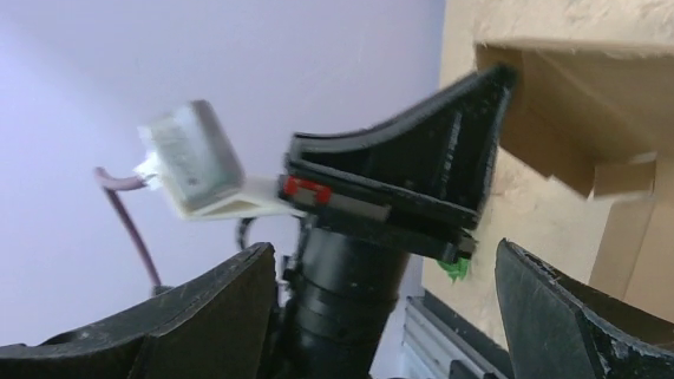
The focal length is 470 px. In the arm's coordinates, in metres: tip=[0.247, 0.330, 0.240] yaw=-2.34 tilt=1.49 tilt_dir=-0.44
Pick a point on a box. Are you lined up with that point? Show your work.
Box: at (643, 128)
Where the gripper would land if lowered straight down: right of the image
Offset right in the image ≈ -0.047 m
Offset up in the image ≈ 0.093 m
Image right, in the arm's axes = (cos(yaw), sin(yaw)) = (cos(-2.34), sin(-2.34)) = (-0.696, -0.718)
Image up, in the arm's axes = (-sin(yaw), cos(yaw)) = (0.718, -0.696)
Move = offset right * image right + offset up * image up = -0.047 * (-0.696, -0.718) + 0.093 * (0.718, -0.696) = (0.099, -0.031) m
Goal = tip + move = (0.247, 0.330) + (0.099, -0.031) = (0.346, 0.299) m
Length of the move = sqrt(0.099^2 + (-0.031)^2) = 0.104 m
Lined up (within 0.02 m)? 0.104 >= 0.02, so no
